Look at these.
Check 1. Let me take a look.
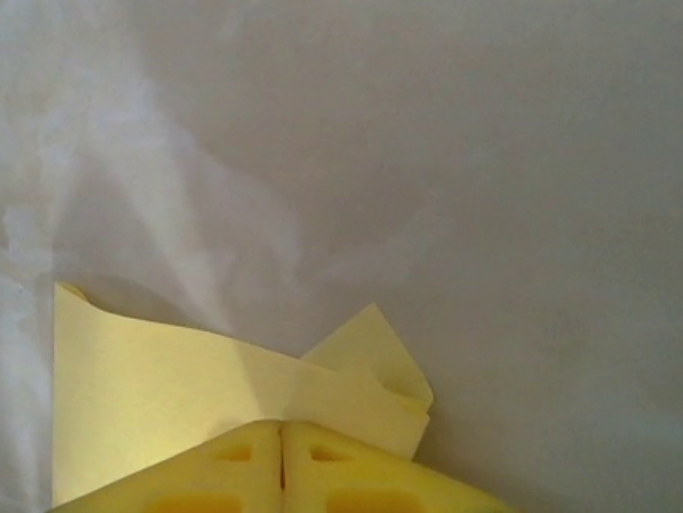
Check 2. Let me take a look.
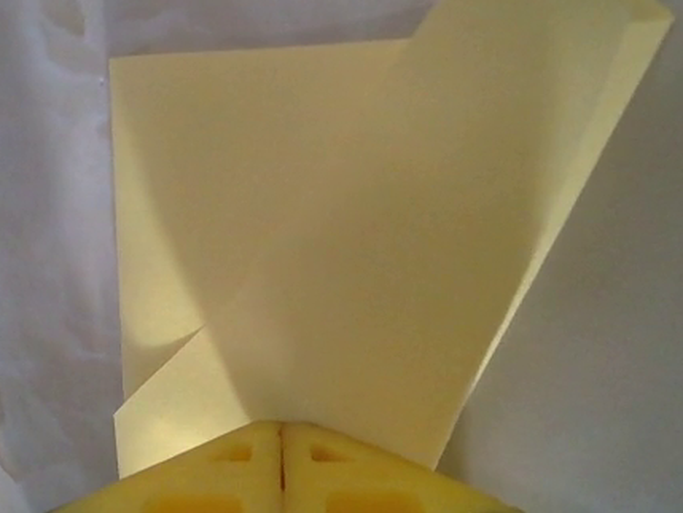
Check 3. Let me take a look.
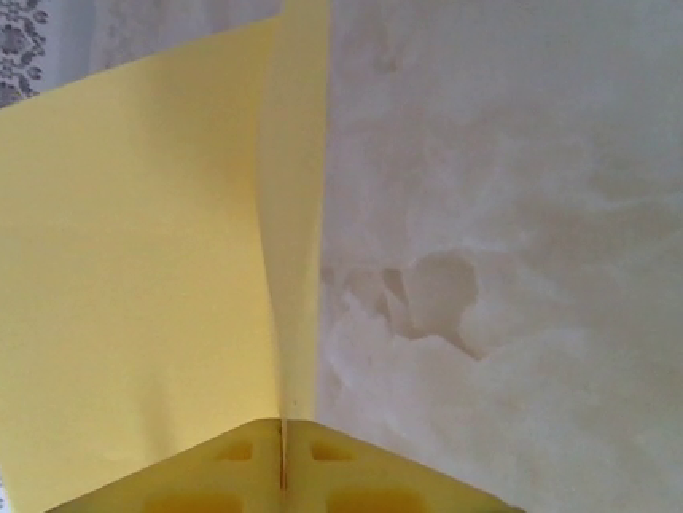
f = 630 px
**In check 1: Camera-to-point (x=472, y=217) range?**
Around 0.077 metres.

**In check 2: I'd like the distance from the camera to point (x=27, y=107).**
Around 0.118 metres.

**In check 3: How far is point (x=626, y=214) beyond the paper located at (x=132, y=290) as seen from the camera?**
Around 0.025 metres.

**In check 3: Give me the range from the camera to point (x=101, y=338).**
Around 0.115 metres.

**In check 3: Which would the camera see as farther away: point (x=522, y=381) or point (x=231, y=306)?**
Point (x=522, y=381).

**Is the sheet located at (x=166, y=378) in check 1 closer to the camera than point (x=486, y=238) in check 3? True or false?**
True.

